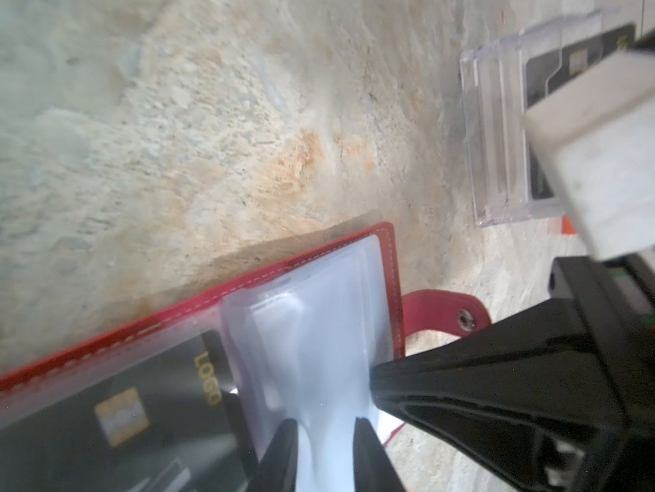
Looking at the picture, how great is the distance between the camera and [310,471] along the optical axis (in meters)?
0.107

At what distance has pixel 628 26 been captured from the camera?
176 millimetres

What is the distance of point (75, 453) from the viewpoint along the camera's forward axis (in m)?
0.061

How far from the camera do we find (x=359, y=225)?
129 mm

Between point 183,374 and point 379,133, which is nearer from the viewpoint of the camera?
point 183,374

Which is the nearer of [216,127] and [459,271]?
[216,127]

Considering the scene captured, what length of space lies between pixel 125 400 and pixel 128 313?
0.020 metres

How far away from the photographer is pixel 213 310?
0.087 m

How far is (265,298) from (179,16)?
78 millimetres

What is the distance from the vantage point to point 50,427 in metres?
0.059

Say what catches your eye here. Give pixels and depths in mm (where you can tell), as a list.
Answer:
- clear plastic box [502,138]
- black credit card [125,439]: 67 mm

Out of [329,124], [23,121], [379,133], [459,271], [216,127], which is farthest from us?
[459,271]

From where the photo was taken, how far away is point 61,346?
2.55 inches

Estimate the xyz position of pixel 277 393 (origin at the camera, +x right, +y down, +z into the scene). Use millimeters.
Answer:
(-17, 47, 97)

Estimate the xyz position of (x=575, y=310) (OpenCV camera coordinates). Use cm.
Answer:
(8.8, 2.1, 10.2)

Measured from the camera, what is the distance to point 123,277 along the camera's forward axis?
0.238ft

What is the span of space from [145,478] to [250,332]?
42 millimetres

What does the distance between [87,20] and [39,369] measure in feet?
0.245
